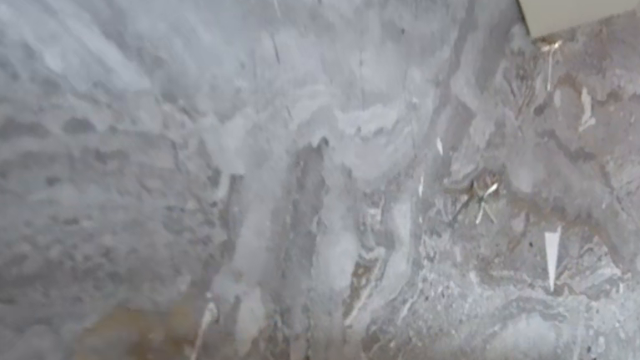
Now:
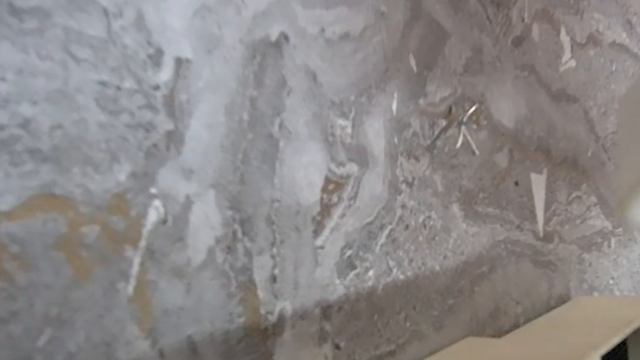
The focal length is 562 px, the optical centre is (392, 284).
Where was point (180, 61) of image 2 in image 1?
[234, 178]
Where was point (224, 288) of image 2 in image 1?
out of view
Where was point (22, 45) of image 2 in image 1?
[105, 185]
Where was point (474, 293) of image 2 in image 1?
[485, 351]
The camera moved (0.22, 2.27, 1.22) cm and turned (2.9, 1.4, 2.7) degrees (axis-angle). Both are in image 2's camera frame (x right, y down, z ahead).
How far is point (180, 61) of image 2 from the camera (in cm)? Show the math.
In image 1: (234, 178)
Lens distortion: small, but non-square pixels can throw off triangulation
Estimated depth ~ 9.3 cm
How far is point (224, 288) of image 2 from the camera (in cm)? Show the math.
In image 1: out of view, so can't triangulate
Estimated depth ~ 9.8 cm
